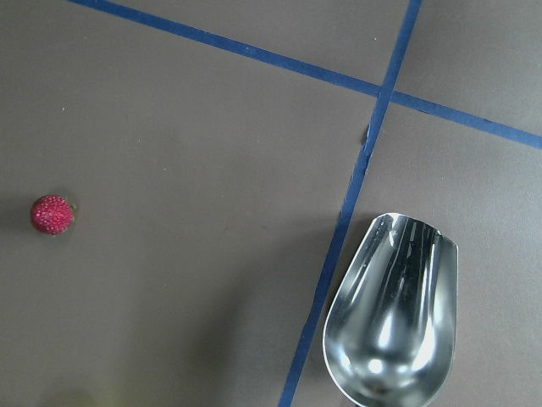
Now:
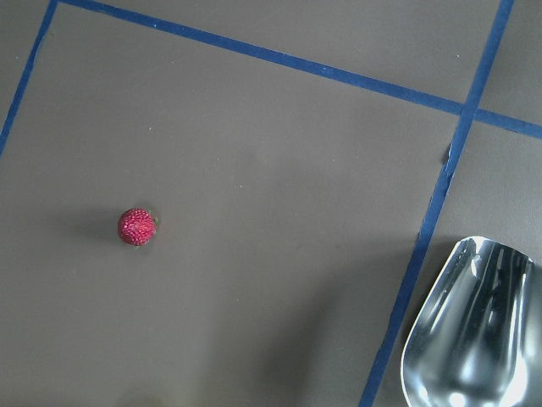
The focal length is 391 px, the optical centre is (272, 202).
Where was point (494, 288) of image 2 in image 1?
[407, 259]
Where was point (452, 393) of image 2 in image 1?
[371, 360]
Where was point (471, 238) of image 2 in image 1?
[387, 214]
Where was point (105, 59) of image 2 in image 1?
[9, 32]
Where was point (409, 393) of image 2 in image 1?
[331, 363]
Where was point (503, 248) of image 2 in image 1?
[415, 222]
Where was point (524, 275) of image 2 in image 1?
[433, 246]
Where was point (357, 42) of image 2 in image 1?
[279, 22]
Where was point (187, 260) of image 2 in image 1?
[110, 247]
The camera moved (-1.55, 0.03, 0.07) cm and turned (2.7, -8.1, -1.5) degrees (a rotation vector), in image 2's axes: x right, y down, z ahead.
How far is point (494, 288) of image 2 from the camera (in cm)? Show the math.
Same point in image 1: (407, 259)
Lens distortion: small
Corrected for the turn = (407, 259) rotated by (-2.7, 8.1, 1.5) degrees = (472, 287)
Parallax in x = 472 − 494 = -22 px
Pixels from centre = 472 − 272 = 200 px
Depth = (focal length × move right − pixels from centre × move ahead) ÷ parallax = (391 × (-1.55) − 200 × 0.07) ÷ (-22) = (-606.05 − 14) ÷ (-22) = -620.05 ÷ (-22) = 28.2 cm
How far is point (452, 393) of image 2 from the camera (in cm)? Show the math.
Same point in image 1: (371, 360)
Lens distortion: small
Corrected for the turn = (371, 360) rotated by (-2.7, 8.1, 1.5) degrees = (430, 394)
Parallax in x = 430 − 452 = -22 px
Pixels from centre = 430 − 272 = 158 px
Depth = (focal length × move right − pixels from centre × move ahead) ÷ parallax = (391 × (-1.55) − 158 × 0.07) ÷ (-22) = (-606.05 − 11.06) ÷ (-22) = -617.11 ÷ (-22) = 28.1 cm
